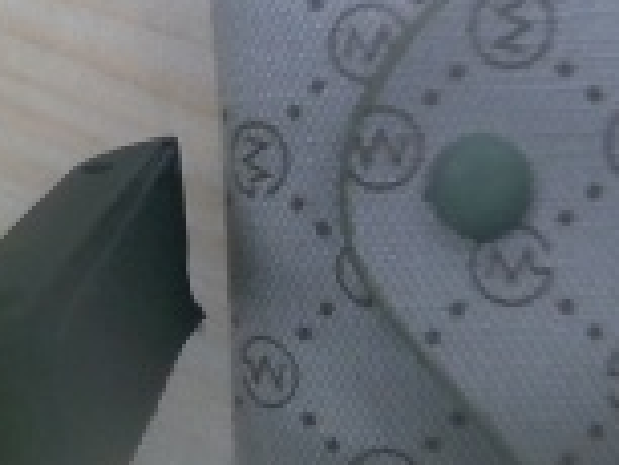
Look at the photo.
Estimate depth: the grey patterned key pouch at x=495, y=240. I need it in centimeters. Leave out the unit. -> 8.6
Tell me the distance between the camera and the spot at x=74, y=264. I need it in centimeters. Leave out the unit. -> 7.4
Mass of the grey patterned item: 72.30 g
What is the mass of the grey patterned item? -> 72.30 g
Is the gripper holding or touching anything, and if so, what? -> The gripper doesn't appear to be holding anything.
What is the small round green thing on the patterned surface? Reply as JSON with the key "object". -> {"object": "snap button"}
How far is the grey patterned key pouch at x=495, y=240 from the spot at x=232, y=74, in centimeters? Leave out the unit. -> 3.5
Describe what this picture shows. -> A close-up of a grey patterned item with a curved flap, lying on a pale wooden surface next to a dark gripper finger.
